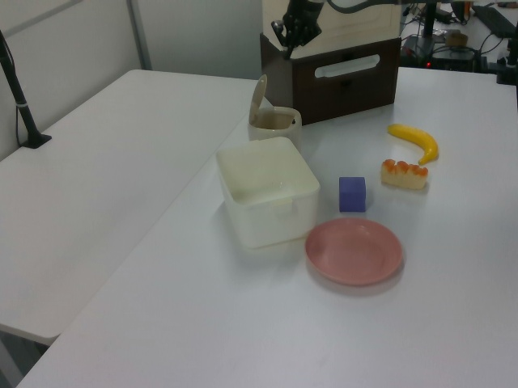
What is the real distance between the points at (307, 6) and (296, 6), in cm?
2.5
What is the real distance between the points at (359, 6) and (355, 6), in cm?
0.8
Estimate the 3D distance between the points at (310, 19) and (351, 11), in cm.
17.1
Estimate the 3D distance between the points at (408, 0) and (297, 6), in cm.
27.3
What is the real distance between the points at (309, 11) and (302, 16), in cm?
1.9
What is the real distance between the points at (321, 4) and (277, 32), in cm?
11.9
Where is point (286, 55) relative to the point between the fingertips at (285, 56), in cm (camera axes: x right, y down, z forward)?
0.1, 0.1, -1.7
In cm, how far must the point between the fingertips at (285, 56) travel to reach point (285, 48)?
3.4
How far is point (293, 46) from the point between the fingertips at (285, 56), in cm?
4.5
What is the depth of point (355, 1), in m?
0.94
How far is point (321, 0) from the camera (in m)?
1.07
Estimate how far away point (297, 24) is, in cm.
115.0
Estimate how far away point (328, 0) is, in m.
0.96
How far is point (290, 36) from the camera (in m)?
1.17
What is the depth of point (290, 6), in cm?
111.5
